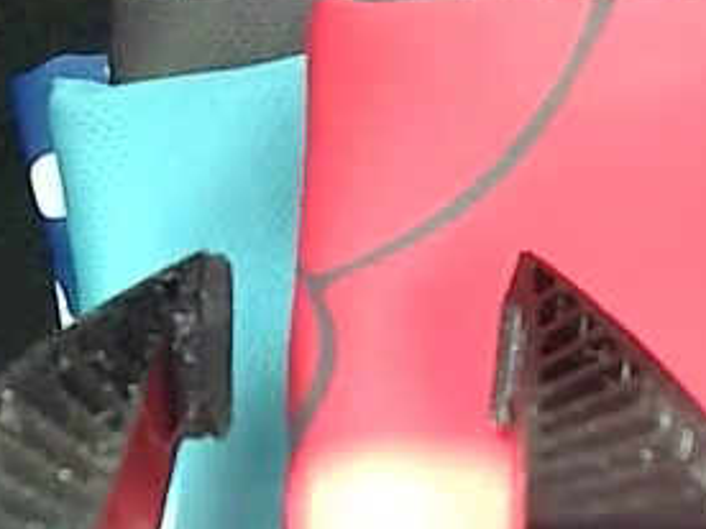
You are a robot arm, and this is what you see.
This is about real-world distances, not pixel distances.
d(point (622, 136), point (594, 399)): 4.4 cm
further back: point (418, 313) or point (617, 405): point (418, 313)
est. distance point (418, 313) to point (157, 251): 3.5 cm
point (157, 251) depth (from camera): 15.2 cm
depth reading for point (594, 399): 11.2 cm
